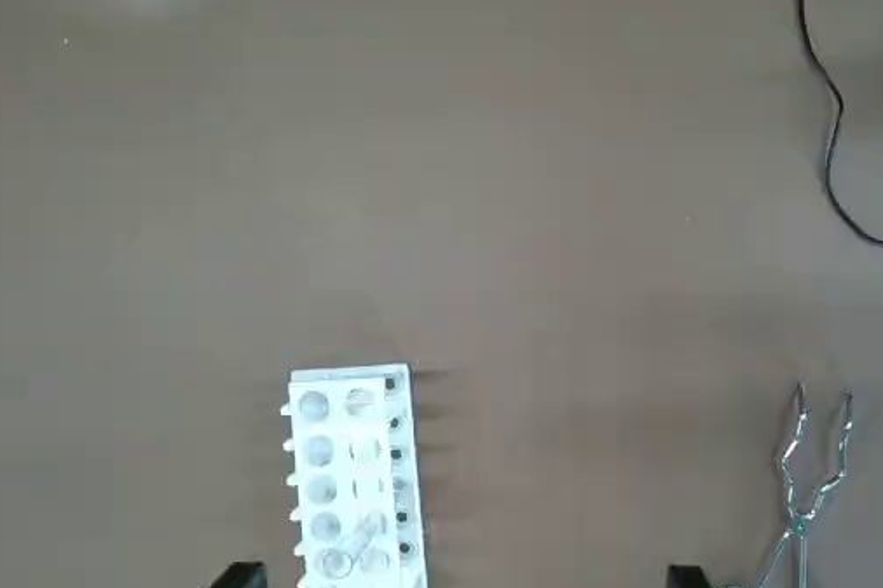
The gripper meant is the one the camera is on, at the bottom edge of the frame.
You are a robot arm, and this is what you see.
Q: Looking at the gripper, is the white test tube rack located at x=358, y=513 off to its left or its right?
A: Confirmed: left.
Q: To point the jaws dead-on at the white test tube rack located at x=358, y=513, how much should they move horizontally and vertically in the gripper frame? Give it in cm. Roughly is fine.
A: The gripper should go 11 cm left and 11 cm down.
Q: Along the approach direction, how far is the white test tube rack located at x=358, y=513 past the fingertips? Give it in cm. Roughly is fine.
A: 33 cm forward.
